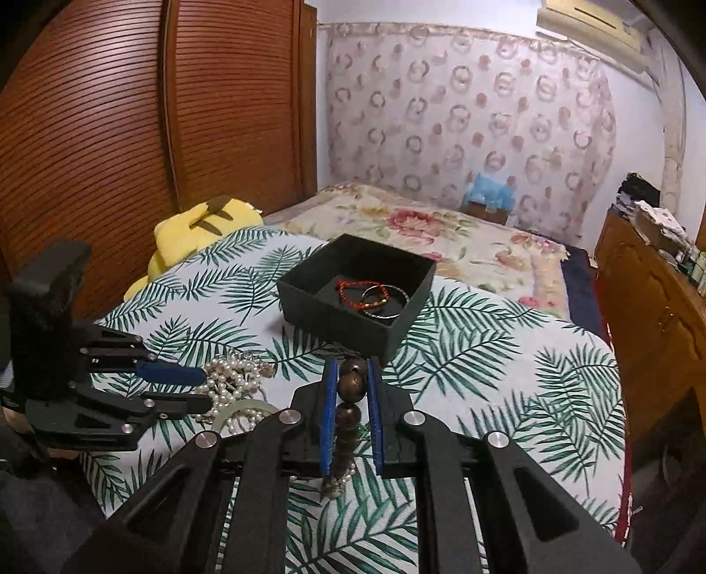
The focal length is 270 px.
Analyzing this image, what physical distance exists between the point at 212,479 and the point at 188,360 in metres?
0.244

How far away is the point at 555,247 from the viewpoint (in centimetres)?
107.3

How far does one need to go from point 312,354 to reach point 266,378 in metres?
0.052

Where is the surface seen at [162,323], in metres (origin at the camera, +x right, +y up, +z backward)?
(-0.248, -0.034, -0.292)

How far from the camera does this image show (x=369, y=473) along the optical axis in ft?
0.570

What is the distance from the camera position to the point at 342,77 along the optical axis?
168.4 centimetres

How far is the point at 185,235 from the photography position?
2.008ft

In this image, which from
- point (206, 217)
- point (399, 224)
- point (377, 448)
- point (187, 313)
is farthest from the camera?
point (399, 224)

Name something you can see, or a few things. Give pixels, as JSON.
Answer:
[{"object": "metal bangle", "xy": [388, 300]}, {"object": "red cord bracelet", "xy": [353, 287]}, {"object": "brown bead string", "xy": [349, 384]}]

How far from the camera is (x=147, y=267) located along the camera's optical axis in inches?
30.56

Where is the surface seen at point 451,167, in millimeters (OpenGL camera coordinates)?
(752, 990, -1793)

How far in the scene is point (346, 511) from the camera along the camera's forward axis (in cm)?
14.9

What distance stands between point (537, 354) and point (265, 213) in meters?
1.263

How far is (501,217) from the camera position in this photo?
1618 mm

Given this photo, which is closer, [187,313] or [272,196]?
[187,313]

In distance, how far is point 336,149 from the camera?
83.30 inches

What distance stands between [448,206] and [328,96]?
54.08 inches

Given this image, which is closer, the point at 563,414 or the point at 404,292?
the point at 563,414
